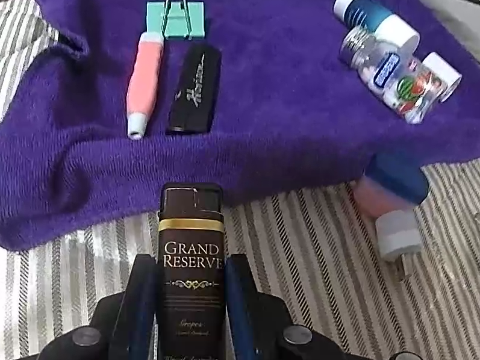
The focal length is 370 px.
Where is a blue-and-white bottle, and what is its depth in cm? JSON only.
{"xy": [373, 18], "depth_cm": 26.0}
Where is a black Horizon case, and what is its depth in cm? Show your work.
Position in the image: (196, 90)
Edges: (177, 86), (217, 96)
Size in the image = √((217 - 177)² + (96 - 86)²) = 41 px
Physical size ≈ 2.4 cm
Distance = focal length × physical size / size in the image = 370 × 2.4 / 41 = 21.7 cm
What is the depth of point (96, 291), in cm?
15.5
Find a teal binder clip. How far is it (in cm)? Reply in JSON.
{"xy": [176, 18], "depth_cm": 24.9}
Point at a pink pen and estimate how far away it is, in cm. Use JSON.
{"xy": [143, 75], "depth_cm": 21.3}
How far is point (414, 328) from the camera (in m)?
0.151
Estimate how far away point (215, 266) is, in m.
0.119
